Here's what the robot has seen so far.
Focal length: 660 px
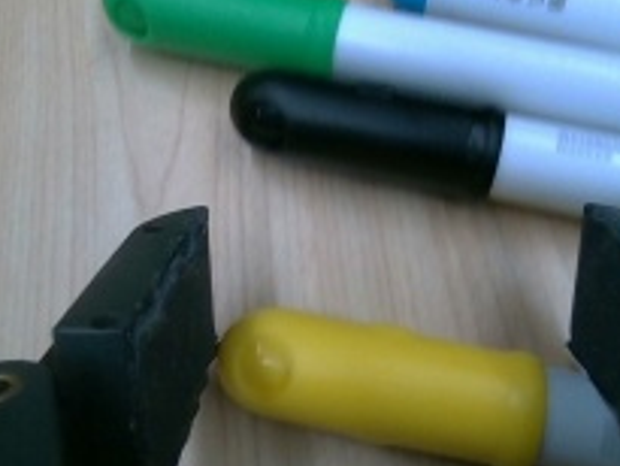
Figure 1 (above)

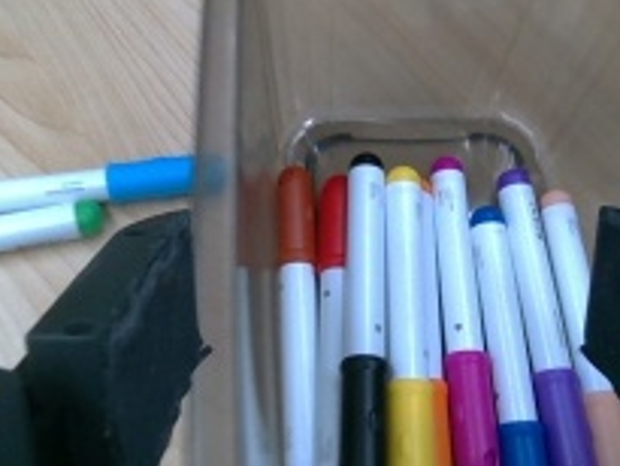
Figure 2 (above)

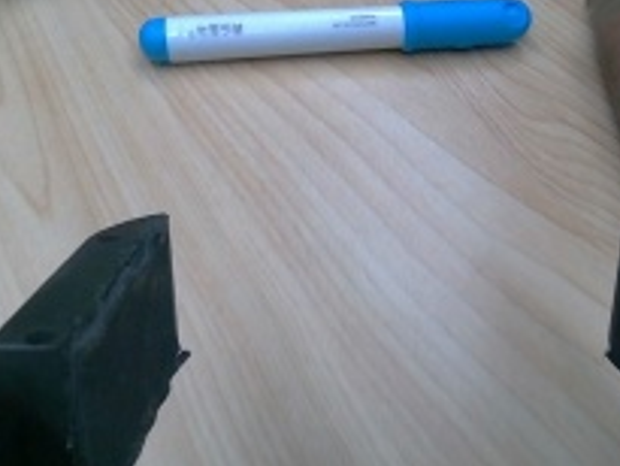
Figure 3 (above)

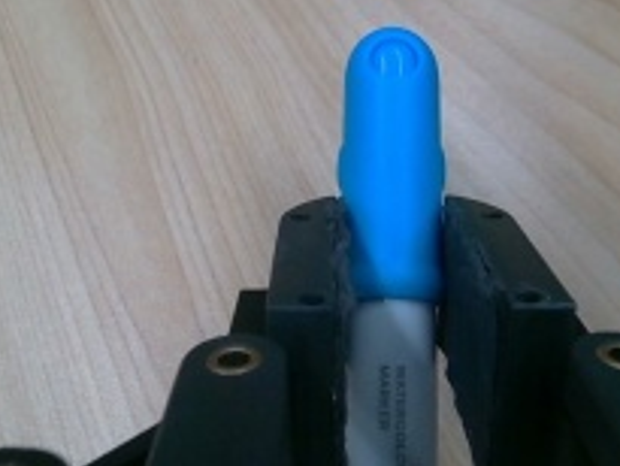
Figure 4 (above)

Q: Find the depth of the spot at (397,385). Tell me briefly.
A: Close to 0.089 m.
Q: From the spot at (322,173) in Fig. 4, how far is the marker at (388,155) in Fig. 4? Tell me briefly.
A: Just about 0.048 m.
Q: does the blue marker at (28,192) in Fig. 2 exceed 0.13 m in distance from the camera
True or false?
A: True
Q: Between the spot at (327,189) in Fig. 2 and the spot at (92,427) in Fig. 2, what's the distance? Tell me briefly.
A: It comes to 0.209 m.
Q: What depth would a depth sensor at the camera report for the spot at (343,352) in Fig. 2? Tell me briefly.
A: The spot at (343,352) in Fig. 2 sits about 0.232 m away.
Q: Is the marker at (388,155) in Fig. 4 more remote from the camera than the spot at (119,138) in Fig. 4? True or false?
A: False
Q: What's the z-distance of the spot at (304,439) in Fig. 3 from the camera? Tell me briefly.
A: It's roughly 0.163 m from the lens.
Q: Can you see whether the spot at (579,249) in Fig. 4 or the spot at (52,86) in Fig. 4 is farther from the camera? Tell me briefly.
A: I think the spot at (52,86) in Fig. 4.
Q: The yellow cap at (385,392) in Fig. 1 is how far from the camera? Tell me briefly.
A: The yellow cap at (385,392) in Fig. 1 sits about 0.095 m away.
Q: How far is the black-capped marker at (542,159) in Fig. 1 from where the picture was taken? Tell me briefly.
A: I'd estimate 0.104 m.
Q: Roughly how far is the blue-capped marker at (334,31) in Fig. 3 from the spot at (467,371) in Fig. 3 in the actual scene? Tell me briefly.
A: I'd say 0.119 m.
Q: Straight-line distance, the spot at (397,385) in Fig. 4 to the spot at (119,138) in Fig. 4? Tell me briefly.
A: Roughly 0.101 m.
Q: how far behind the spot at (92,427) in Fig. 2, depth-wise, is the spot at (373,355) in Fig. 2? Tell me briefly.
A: Close to 0.154 m.
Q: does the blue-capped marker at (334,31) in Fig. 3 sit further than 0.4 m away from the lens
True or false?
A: False
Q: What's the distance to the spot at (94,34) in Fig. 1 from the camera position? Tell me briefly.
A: It's 0.137 m away.
